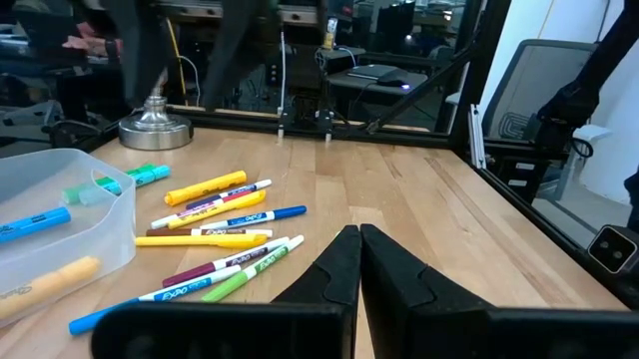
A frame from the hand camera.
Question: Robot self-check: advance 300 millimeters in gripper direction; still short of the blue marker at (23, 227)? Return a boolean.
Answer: False

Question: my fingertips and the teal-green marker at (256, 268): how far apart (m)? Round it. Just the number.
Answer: 0.24

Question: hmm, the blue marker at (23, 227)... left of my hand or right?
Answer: left

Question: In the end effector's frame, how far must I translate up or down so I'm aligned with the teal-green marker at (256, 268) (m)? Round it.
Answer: down by 0.14

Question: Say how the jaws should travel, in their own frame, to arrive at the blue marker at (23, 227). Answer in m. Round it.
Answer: left by 0.31; down by 0.10; forward by 0.19

